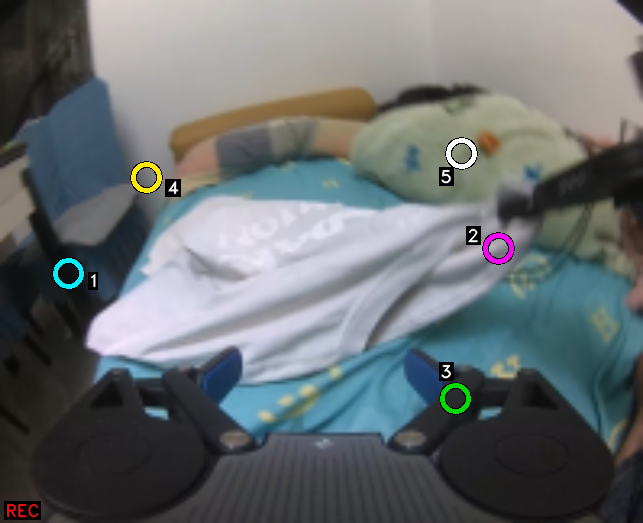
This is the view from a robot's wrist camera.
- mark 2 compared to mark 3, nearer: mark 3
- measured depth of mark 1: 0.66 m
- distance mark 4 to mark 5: 1.28 m
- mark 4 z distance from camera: 1.14 m
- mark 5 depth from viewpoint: 0.45 m
